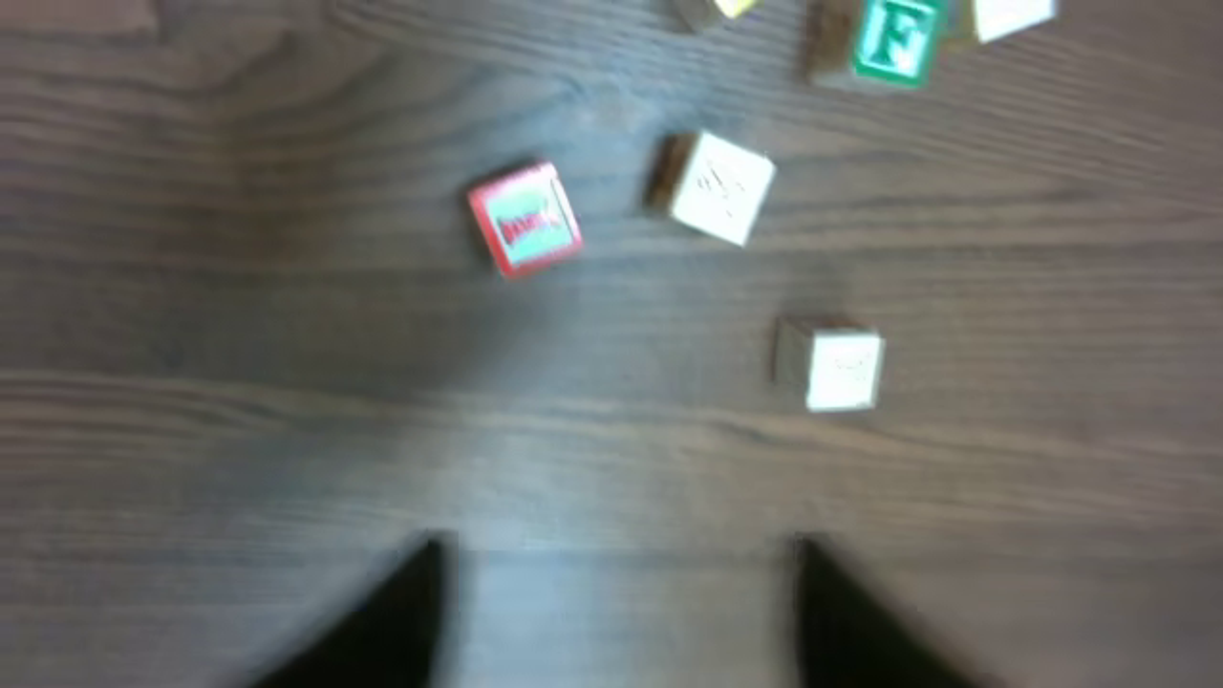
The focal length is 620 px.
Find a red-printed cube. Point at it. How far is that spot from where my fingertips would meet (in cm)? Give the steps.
Where the fingertips would meet: at (607, 565), depth ≈ 9.5 cm
Red-printed cube: at (520, 203), depth ≈ 19.8 cm
Forward = object depth - fingertip depth = 19.8 - 9.5 = 10.3 cm
Right of the fingertips ≈ -2.9 cm
Down from the fingertips ≈ -7.9 cm
Total distance = sqrt(forward^2 + right^2 + down^2) = sqrt(10.3^2 + (-2.9)^2 + (-7.9)^2) = 13.3 cm
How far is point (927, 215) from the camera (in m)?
0.265
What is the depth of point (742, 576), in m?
0.302
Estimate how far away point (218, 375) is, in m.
0.223
